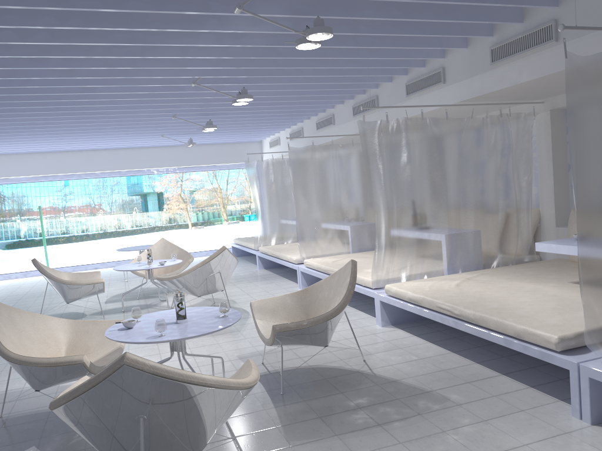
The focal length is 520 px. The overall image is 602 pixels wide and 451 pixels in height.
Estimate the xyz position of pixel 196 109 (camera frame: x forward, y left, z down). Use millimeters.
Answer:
(7083, 1426, -1577)

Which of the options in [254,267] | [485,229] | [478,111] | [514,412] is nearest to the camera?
[514,412]

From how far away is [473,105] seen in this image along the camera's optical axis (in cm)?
499

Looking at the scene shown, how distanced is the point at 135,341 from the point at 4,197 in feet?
34.7

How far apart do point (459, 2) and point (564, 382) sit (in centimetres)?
253

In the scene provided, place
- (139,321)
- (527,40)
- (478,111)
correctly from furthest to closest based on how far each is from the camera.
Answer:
1. (478,111)
2. (527,40)
3. (139,321)

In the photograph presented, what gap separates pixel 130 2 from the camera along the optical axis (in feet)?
10.3

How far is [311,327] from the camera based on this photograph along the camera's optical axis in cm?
326

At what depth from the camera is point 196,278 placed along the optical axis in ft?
18.3

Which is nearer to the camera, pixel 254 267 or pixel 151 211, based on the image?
pixel 254 267

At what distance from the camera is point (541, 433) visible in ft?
8.42

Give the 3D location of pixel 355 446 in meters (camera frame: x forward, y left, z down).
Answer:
(2.58, -0.27, 1.10)

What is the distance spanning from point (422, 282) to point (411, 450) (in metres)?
2.19

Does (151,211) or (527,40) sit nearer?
(527,40)

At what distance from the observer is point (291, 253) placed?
7.45m

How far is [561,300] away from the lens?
346 centimetres

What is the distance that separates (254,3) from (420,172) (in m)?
2.24

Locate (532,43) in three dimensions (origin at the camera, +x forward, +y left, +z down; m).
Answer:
(4.02, -1.78, -1.40)

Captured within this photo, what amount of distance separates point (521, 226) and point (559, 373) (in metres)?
2.30

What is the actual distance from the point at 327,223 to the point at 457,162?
7.52 ft

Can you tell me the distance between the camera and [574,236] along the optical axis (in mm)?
3844

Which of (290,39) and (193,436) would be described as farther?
(290,39)

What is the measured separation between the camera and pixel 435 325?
4619mm
